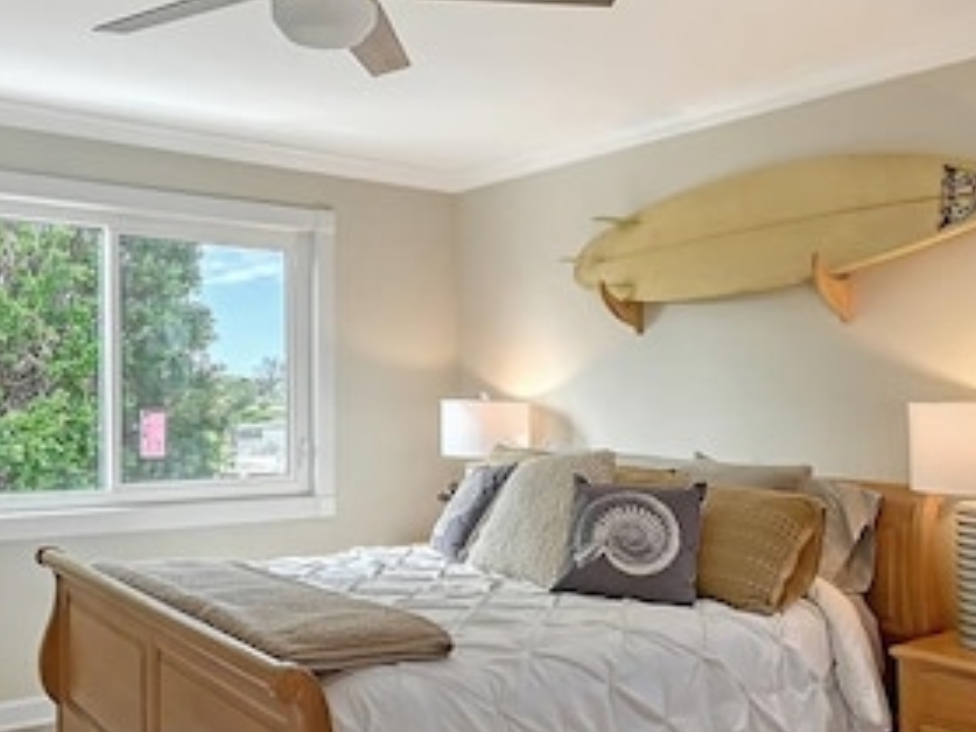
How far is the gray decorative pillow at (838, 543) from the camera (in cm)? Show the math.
Opposite edges: (851, 481), (842, 589)
Physical size ≈ 34.0 cm
Apparent size = √((851 − 842)² + (589 − 481)²) = 108 px
Focal length ≈ 1030 px
Distance from the camera = focal length × physical size / apparent size = 1030 × 34.0 / 108 = 324.3 cm
